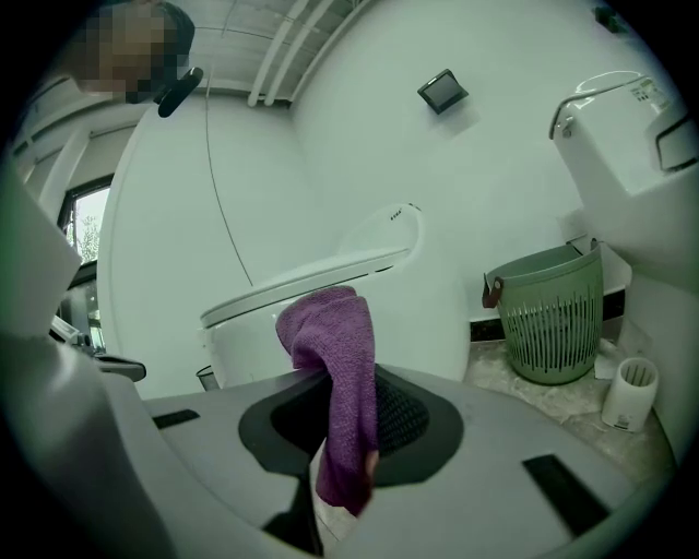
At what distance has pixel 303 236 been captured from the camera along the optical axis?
1.162 metres

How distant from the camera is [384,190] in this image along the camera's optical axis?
0.830m

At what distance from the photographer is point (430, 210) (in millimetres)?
682

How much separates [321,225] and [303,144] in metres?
0.914

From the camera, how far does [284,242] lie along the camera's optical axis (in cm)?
106.7

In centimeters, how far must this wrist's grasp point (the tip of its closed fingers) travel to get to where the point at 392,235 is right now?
44.1

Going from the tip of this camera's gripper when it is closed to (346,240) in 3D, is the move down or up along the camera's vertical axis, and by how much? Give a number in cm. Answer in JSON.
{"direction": "up", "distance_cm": 21.6}

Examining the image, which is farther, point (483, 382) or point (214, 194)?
point (214, 194)

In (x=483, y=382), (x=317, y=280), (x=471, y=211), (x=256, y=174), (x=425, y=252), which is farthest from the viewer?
(x=256, y=174)

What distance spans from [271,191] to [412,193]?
39.53 inches

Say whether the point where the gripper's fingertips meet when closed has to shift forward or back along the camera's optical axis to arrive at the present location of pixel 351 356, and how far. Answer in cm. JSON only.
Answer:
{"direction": "back", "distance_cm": 2.0}

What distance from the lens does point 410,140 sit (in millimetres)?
647

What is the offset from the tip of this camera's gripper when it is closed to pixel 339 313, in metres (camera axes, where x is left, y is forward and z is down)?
(0.001, 0.002, -0.031)

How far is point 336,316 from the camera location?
108 millimetres

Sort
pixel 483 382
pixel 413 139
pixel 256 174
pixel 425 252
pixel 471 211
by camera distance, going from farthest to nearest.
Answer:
1. pixel 256 174
2. pixel 413 139
3. pixel 471 211
4. pixel 483 382
5. pixel 425 252

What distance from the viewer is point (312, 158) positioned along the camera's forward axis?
4.074 feet

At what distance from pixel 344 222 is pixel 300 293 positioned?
103.8cm

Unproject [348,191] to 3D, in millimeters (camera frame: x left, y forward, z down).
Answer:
(12, 1023, -597)

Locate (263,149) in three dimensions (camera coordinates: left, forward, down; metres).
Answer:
(0.767, 1.125, -1.164)

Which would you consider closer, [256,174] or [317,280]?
[317,280]

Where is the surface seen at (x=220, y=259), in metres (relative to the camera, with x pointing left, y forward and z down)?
(0.756, 0.805, -0.125)

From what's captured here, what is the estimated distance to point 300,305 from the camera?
12.1 centimetres

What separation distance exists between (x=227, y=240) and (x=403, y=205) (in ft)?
3.232

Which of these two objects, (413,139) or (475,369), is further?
(413,139)

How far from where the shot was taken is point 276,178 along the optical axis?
3.749ft

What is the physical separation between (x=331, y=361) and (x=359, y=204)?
1043mm

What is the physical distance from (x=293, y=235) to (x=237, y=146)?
3.157 ft
